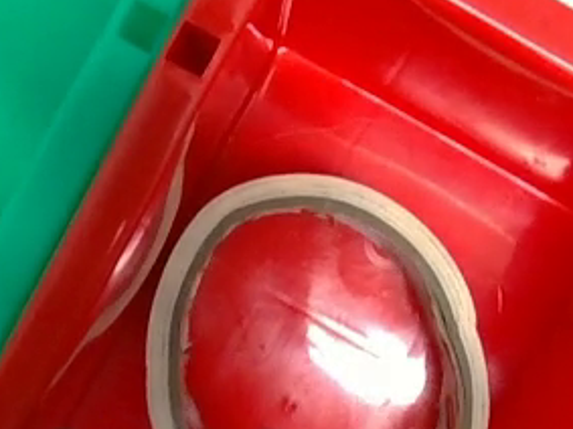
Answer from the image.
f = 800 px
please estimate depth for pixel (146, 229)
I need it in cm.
~13.1 cm
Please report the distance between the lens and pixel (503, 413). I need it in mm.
~197 mm
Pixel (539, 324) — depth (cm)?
~20.3 cm
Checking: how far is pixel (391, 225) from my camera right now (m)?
~0.189 m
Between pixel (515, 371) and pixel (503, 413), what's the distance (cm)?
~1.1 cm
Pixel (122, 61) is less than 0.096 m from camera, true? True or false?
false
